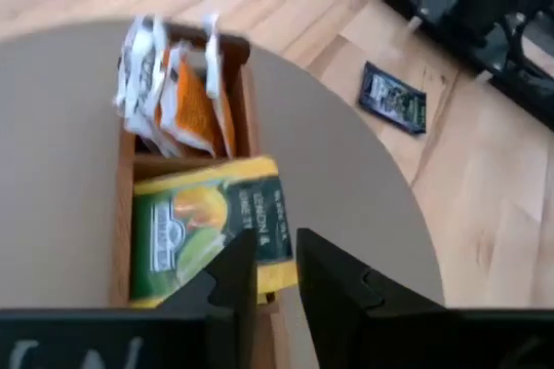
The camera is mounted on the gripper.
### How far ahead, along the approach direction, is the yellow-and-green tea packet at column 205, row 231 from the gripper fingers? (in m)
Close to 0.041m.

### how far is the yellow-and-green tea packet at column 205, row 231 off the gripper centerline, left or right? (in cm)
About 3.0cm left.

